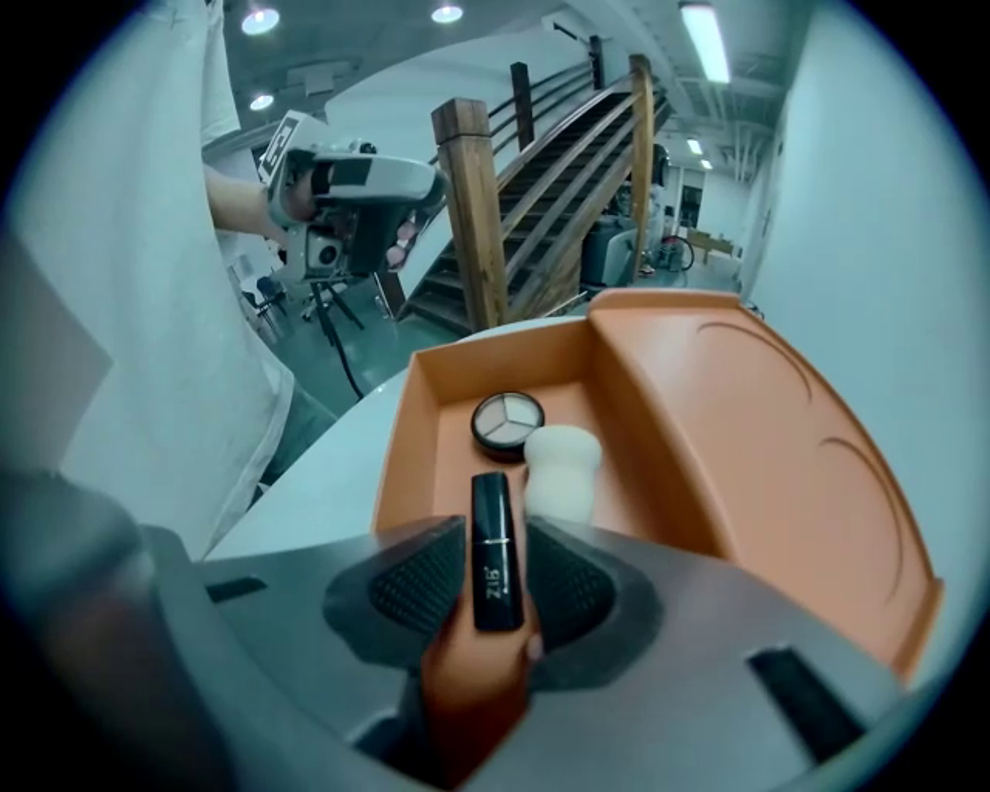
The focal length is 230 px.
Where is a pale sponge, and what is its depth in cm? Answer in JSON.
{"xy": [562, 464], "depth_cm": 10.1}
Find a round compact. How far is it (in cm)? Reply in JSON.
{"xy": [509, 416], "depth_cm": 15.4}
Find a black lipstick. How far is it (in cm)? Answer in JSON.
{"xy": [497, 549], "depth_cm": 10.2}
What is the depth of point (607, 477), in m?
0.127
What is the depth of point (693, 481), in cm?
6.5
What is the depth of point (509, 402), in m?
0.162
